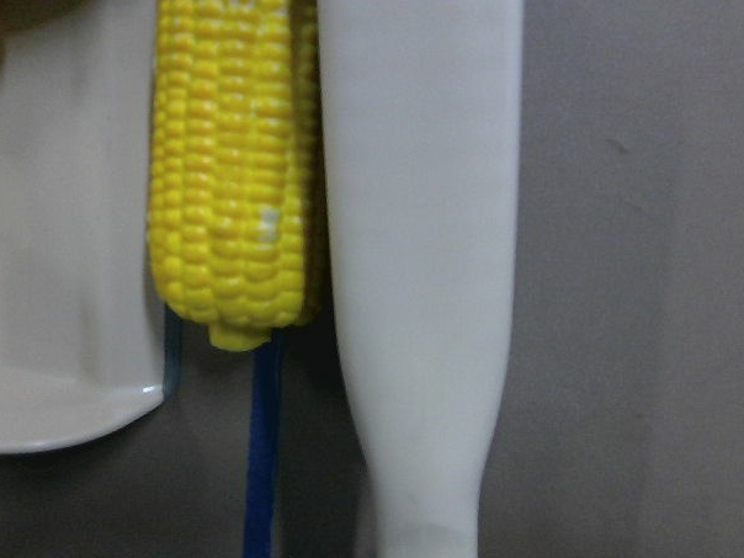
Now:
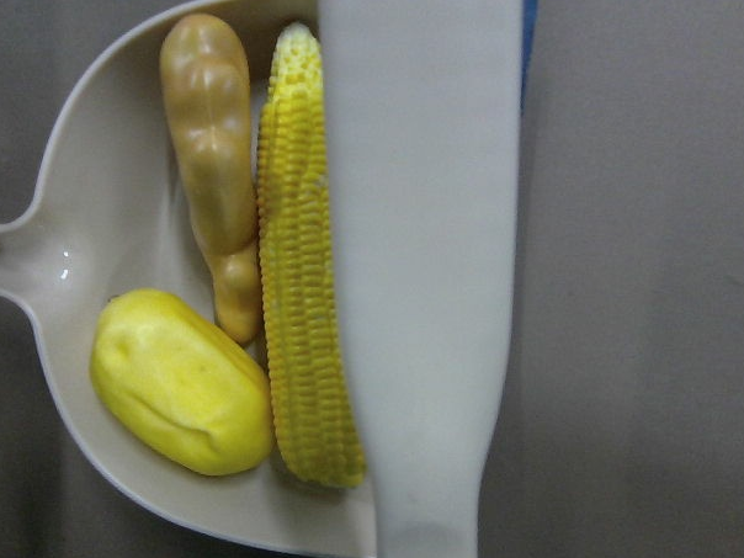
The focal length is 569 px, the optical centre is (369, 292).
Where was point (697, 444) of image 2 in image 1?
[574, 385]
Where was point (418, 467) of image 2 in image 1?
moved
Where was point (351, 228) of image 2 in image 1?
moved
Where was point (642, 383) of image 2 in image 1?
hidden
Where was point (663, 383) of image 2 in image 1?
[528, 304]
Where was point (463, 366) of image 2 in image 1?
moved
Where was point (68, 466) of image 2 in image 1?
out of view
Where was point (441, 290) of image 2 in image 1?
moved
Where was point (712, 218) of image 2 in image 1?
[591, 57]
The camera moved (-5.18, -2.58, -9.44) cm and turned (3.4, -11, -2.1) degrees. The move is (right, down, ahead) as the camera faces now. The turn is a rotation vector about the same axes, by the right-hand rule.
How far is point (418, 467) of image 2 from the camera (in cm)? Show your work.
Same point in image 1: it moved, so can't triangulate
Depth by eye ≈ 11.7 cm
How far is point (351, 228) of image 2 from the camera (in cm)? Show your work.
Same point in image 1: it moved, so can't triangulate
Depth by eye ≈ 11.4 cm
